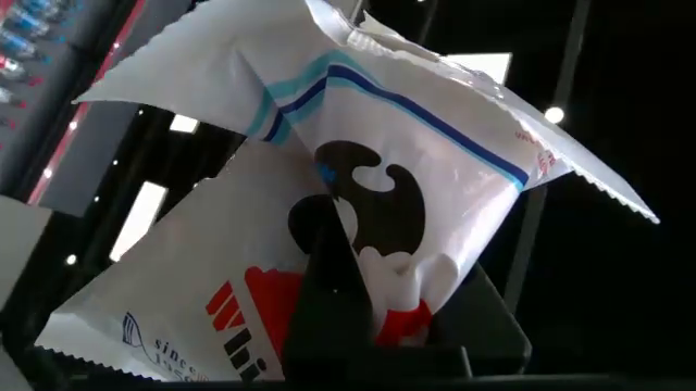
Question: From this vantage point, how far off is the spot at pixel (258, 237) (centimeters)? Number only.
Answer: 11.1

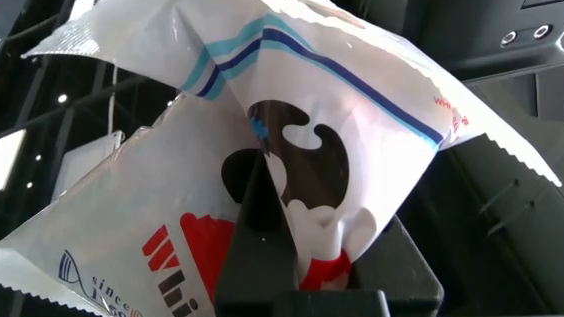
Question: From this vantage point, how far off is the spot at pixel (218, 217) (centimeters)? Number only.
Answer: 11.2

